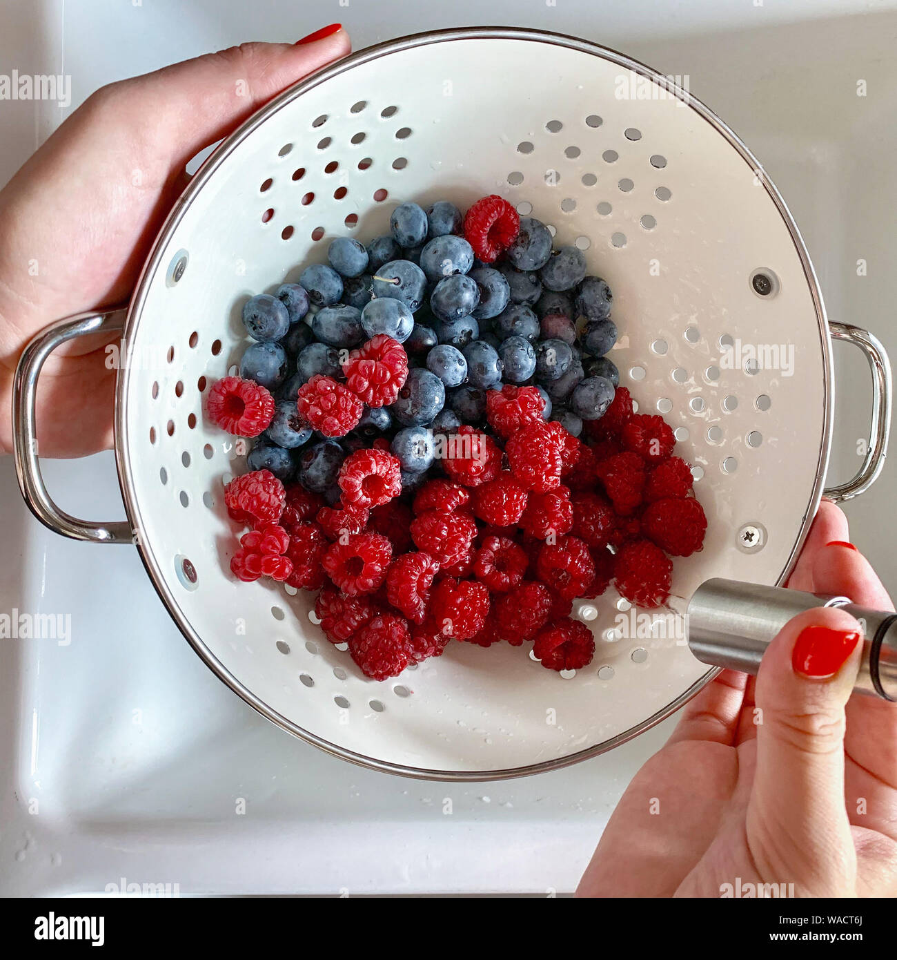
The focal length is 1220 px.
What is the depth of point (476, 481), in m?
0.37
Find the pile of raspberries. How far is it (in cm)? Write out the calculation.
Location: (481, 534)
Edge pixels: (232, 569), (697, 500)
Apparent span = √((697 - 232)² + (569 - 500)²) = 470 px
Physical span ≈ 14.3 cm
Distance from the camera = focal length × physical span / apparent span = 1220 × 14.3 / 470 = 37.1 cm
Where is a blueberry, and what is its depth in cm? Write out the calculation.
Location: (419, 398)
Edge pixels: (404, 425), (434, 373)
Apparent span = √((434 - 404)² + (425 - 373)²) = 60 px
Physical span ≈ 1.8 cm
Distance from the camera = focal length × physical span / apparent span = 1220 × 1.8 / 60 = 36.6 cm
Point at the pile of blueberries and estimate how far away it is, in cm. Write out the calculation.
Location: (435, 336)
Edge pixels: (243, 376), (608, 302)
Apparent span = √((608 - 243)² + (376 - 302)²) = 372 px
Physical span ≈ 11.6 cm
Distance from the camera = focal length × physical span / apparent span = 1220 × 11.6 / 372 = 38.0 cm
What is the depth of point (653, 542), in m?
0.38
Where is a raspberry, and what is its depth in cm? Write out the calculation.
Location: (410, 583)
Edge pixels: (408, 619), (413, 553)
Apparent span = √((413 - 408)² + (619 - 553)²) = 66 px
Physical span ≈ 2.0 cm
Distance from the camera = focal length × physical span / apparent span = 1220 × 2.0 / 66 = 37.0 cm
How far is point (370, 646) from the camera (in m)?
0.36
